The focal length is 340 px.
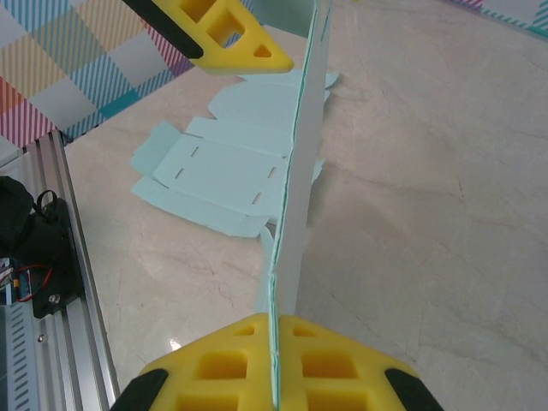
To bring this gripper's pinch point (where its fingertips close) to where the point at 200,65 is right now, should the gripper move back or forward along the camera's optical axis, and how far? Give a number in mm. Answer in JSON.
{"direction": "forward", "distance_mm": 28}

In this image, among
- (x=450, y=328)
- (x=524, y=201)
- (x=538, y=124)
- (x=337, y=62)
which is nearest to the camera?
(x=450, y=328)

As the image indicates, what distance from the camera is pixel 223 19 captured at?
0.120 metres

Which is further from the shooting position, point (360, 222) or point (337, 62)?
point (337, 62)

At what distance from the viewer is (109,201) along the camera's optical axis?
0.533 meters

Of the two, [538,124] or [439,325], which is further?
[538,124]

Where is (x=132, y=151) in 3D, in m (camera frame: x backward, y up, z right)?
(-0.582, 0.097, -0.239)

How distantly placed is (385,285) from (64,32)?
662 mm

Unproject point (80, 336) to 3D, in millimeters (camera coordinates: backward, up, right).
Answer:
(-417, -163, -238)

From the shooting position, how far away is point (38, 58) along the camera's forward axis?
1.944 feet

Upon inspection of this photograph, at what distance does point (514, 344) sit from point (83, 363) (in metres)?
0.455

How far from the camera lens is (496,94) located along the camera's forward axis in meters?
0.440

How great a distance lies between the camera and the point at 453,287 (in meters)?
0.333

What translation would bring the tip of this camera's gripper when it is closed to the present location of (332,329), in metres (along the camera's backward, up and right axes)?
(-0.251, -0.091, 0.063)

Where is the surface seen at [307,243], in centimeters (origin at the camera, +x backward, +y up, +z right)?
(-40.2, -4.4, 4.5)

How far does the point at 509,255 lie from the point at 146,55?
0.700 m

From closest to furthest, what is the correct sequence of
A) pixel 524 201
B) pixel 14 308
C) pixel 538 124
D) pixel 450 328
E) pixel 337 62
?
pixel 450 328
pixel 524 201
pixel 538 124
pixel 14 308
pixel 337 62

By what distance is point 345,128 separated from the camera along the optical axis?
480 millimetres

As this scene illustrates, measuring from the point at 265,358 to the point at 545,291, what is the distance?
0.357 metres

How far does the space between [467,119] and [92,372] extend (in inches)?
21.92

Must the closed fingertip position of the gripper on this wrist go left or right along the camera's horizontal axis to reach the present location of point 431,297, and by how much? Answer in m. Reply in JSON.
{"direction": "right", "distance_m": 0.159}

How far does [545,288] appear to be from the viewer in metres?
0.311

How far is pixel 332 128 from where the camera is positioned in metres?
0.487

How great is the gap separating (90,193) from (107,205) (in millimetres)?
51

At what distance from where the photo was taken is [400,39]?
1.800 feet

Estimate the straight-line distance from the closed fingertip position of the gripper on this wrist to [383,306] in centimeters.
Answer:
28.2

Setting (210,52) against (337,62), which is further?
(337,62)
